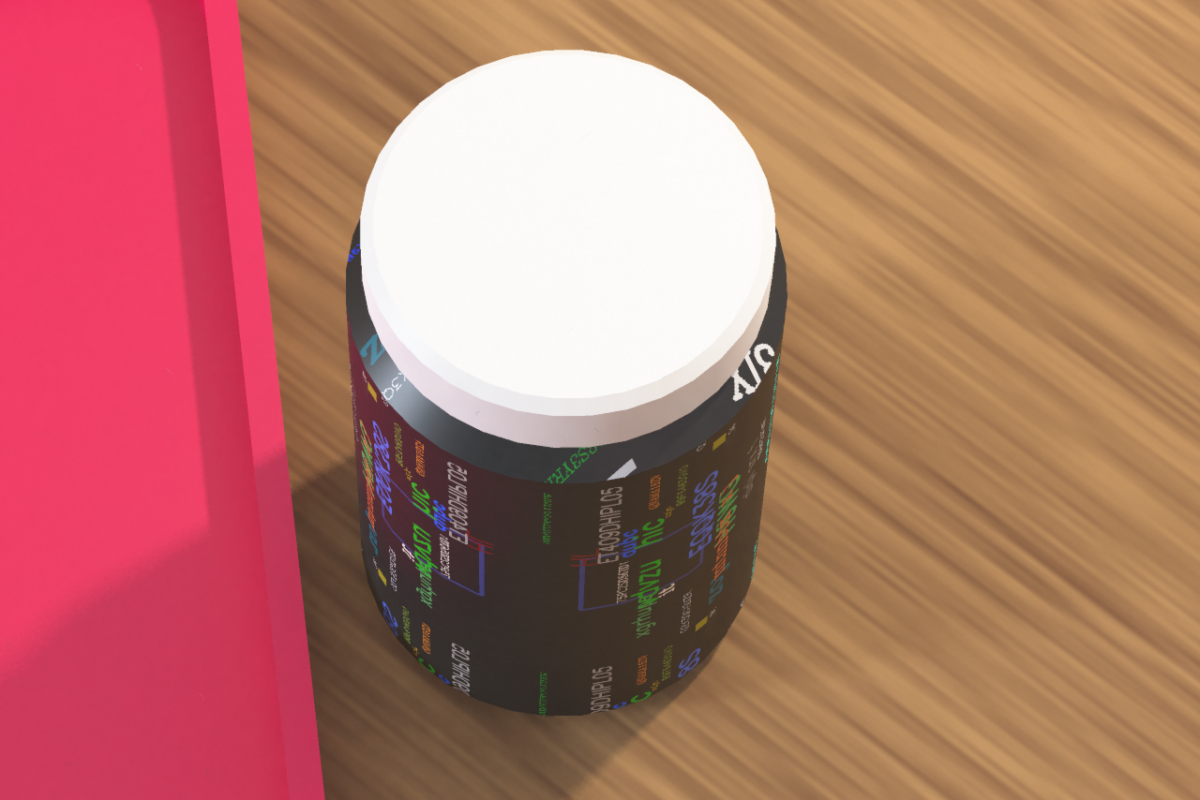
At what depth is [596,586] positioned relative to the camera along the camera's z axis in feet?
2.475

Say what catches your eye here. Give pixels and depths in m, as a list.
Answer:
- jar [563, 378]: 0.703 m

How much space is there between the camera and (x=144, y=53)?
862 millimetres

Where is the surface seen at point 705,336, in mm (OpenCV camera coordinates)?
(16, -10, 707)

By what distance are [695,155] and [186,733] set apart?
15.2 centimetres

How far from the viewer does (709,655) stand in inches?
32.06

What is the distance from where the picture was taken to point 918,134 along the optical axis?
2.825 feet

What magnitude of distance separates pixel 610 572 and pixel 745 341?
5.5 cm

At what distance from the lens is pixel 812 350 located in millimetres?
841

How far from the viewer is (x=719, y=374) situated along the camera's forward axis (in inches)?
28.05

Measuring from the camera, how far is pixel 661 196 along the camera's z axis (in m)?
0.718

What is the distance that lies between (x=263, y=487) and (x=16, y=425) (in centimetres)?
5.1

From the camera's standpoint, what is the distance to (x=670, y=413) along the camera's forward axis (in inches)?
28.02

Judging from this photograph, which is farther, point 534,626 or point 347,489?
point 347,489

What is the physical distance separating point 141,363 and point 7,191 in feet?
0.142

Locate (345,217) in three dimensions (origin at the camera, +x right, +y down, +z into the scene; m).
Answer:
(-0.046, -0.033, 0.851)

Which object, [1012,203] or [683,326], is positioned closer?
[683,326]

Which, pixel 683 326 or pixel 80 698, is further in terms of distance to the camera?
pixel 80 698
